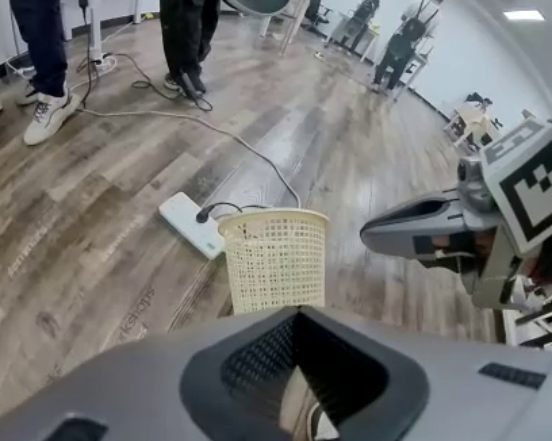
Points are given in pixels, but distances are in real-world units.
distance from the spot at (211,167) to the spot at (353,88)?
208.2 centimeters
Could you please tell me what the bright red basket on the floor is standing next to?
The basket is actually cream-coloured, and it is standing next to a white power strip.
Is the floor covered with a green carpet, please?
No, the floor has a wood-plank look in brown and grey tones.
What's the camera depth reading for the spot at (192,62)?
76.0 centimeters
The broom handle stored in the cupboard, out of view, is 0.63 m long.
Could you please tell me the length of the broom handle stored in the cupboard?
The broom handle is 0.63 m long.
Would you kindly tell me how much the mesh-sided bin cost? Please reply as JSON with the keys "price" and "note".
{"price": null, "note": "The price can't be told from the photo."}
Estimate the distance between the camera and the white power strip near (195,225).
55.9 centimeters
